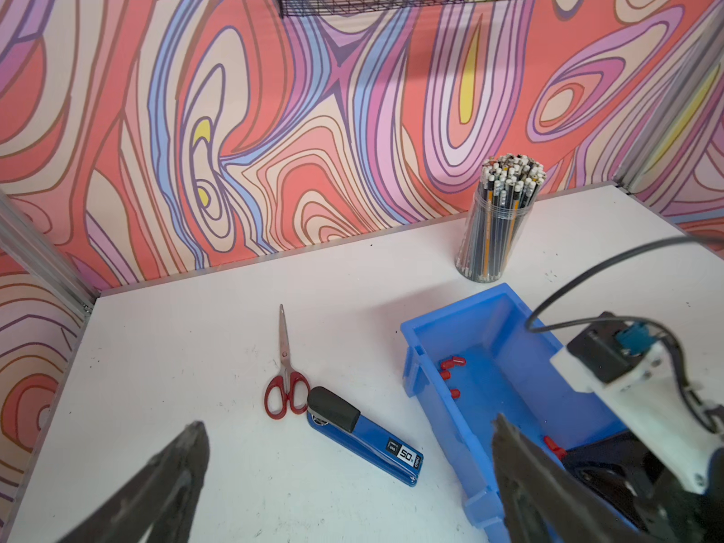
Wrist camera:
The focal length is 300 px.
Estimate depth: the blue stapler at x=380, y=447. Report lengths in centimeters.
34.5
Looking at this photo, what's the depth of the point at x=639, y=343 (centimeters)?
20.8
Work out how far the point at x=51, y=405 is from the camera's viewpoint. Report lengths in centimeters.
44.7
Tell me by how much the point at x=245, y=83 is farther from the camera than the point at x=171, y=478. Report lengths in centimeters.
34.3
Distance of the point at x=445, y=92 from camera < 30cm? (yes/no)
No.
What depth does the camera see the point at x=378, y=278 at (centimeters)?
55.8
